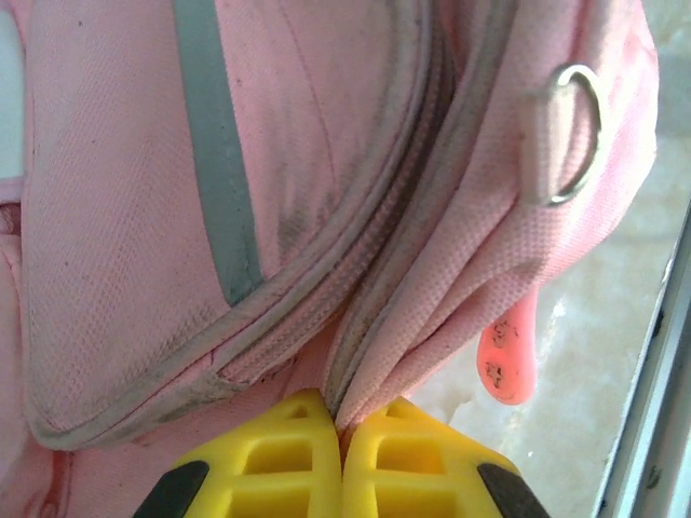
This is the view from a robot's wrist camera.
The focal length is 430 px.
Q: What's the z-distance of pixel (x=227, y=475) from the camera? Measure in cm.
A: Approx. 6.1 cm
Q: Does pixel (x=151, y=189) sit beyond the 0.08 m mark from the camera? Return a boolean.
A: True
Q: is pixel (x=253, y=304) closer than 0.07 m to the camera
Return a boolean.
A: False
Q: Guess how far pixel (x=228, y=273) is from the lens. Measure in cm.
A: Approx. 9.4 cm
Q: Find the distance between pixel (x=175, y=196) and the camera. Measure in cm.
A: Approx. 11.1 cm
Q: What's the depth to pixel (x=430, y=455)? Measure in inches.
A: Approx. 2.8 in
